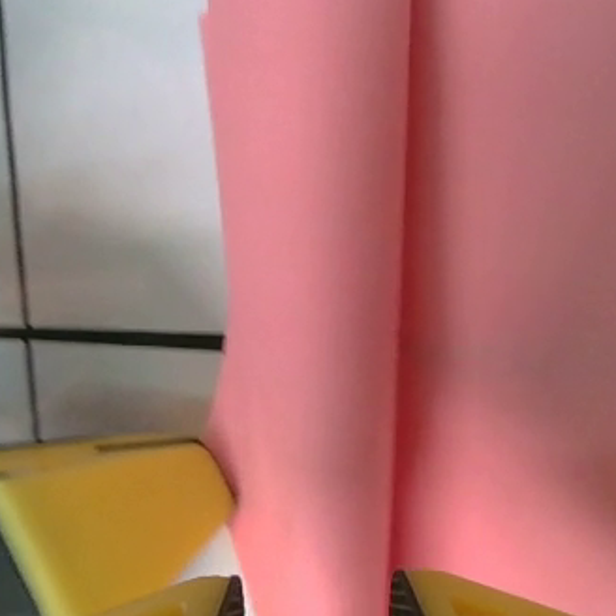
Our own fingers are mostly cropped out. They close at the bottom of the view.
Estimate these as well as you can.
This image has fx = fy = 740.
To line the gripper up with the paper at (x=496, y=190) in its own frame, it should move 2.7 centimetres right and 4.2 centimetres up.
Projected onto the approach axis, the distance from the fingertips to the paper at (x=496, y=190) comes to 4.3 centimetres.
